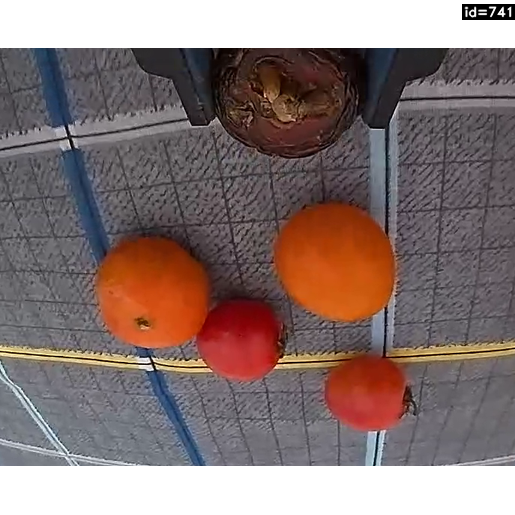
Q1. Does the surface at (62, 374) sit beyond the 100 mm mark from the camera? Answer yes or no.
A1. yes

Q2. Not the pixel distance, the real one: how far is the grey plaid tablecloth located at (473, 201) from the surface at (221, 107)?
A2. about 89 mm

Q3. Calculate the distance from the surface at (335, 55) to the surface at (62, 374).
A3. about 207 mm

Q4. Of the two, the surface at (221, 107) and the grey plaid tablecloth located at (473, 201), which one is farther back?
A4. the grey plaid tablecloth located at (473, 201)

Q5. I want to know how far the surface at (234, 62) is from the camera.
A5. about 103 mm

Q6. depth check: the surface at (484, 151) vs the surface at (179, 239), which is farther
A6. the surface at (179, 239)

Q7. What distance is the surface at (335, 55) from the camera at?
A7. about 102 mm

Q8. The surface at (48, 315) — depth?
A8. about 199 mm

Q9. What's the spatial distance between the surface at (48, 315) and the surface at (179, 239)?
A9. about 85 mm

